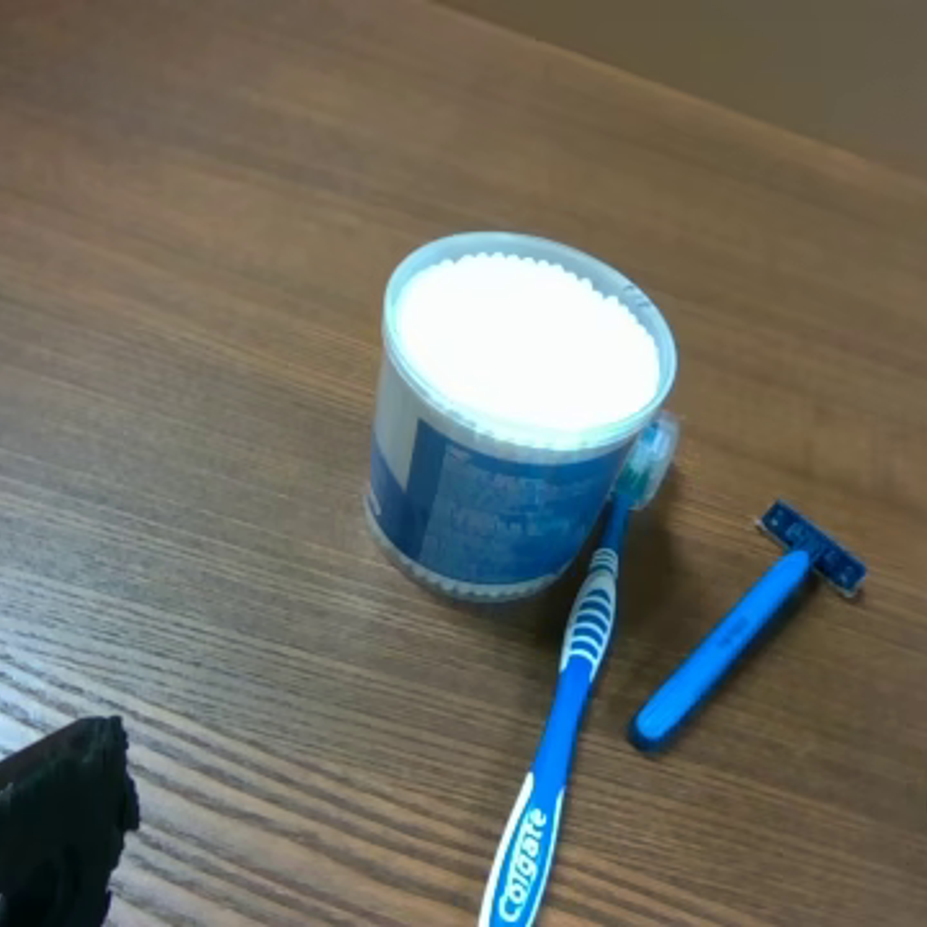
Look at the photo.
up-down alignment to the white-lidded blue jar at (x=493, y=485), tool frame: 1 inch down.
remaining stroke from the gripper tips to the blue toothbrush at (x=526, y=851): 3 inches.
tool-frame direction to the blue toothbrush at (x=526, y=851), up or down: Go down.
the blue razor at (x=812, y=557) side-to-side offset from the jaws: 4 inches right.
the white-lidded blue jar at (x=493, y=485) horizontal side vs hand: Left.
